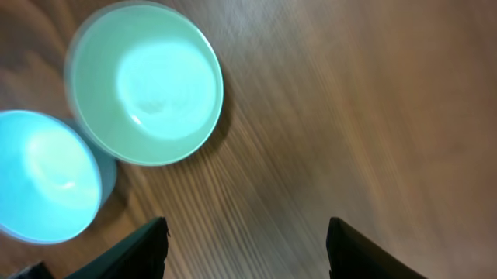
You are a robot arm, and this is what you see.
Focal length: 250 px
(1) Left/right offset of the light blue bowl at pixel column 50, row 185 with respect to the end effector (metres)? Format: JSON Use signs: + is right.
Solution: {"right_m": -0.204}
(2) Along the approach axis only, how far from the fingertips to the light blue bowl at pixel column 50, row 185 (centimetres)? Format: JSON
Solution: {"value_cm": 13.9}
